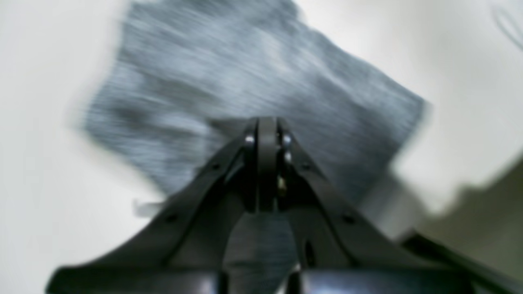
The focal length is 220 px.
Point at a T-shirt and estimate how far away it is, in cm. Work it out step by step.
Position in the image: (254, 85)
Edges: (99, 91), (422, 107)
Size in pixels = √((422 − 99)² + (107 − 91)²) = 323 px
Real size ≈ 27.0 cm
Distance = focal length × real size / size in pixels = 220 × 27.0 / 323 = 18.4 cm
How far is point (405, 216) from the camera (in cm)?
17.4
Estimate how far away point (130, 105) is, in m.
0.187
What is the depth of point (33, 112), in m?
0.197
